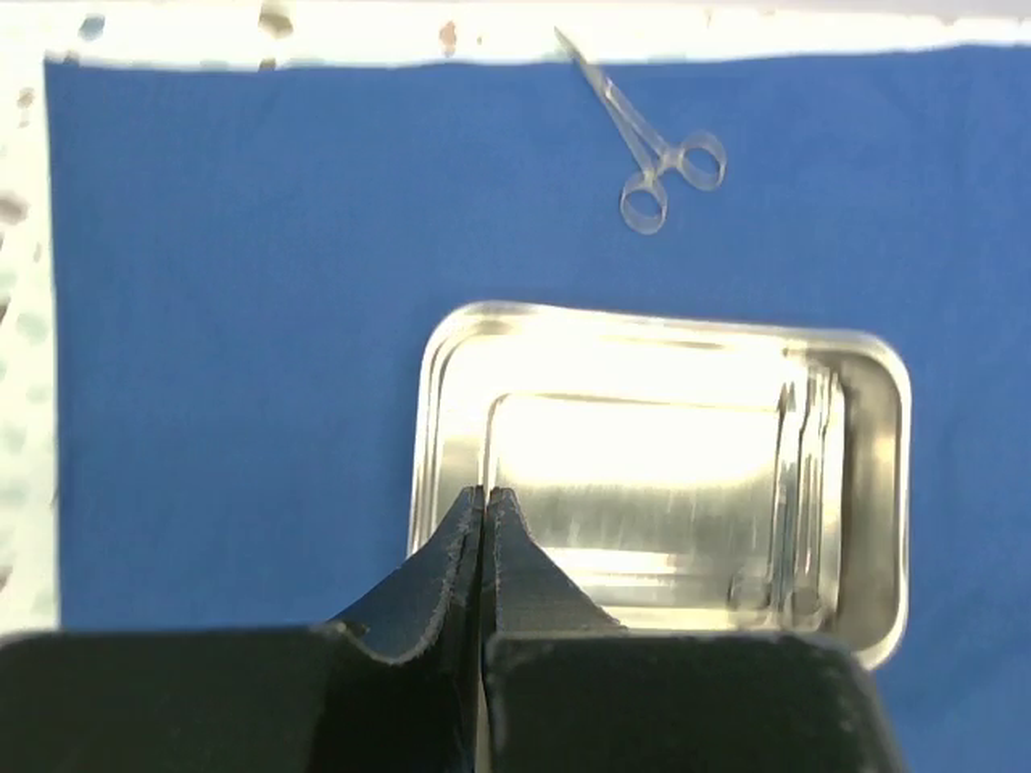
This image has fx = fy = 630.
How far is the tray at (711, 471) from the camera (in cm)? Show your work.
Real span: about 24.8 cm
Edges: (416, 461), (905, 504)
Span in pixels = sqrt((905 - 416)^2 + (504 - 461)^2) = 491 px
Distance from the camera = focal length * real span / span in pixels = 630 * 24.8 / 491 = 31.8 cm
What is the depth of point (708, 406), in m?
0.342
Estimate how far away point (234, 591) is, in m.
0.312
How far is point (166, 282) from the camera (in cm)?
31.9
